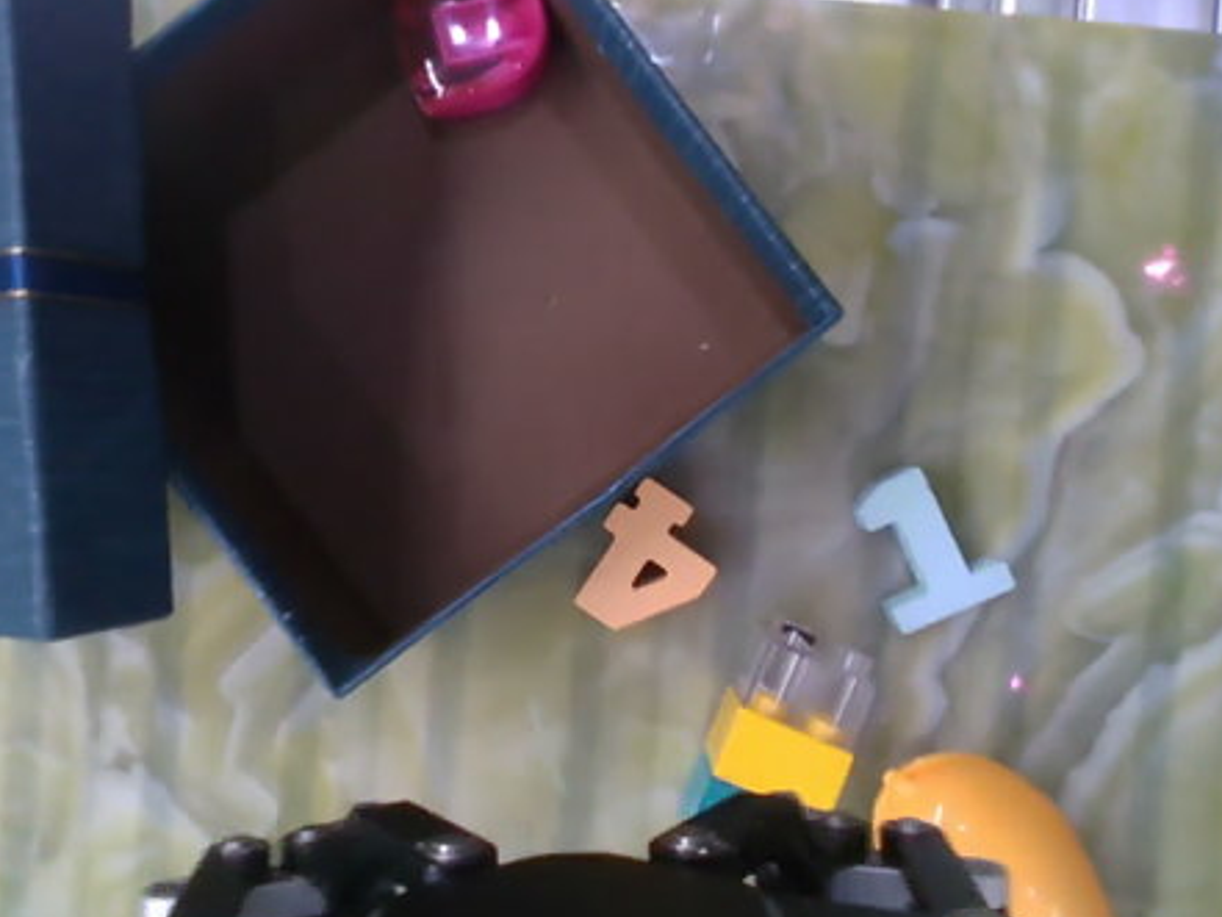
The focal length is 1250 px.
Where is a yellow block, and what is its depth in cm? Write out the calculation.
Location: (768, 757)
Opposite edges: (712, 727), (839, 795)
Span in the image = √((839 − 712)² + (795 − 727)²) = 144 px
True span ≈ 3.7 cm
Distance = focal length × true span ÷ span in the image = 1250 × 3.7 ÷ 144 = 32.1 cm
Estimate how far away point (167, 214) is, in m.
0.349
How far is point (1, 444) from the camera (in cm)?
26.3
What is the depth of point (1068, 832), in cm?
32.7
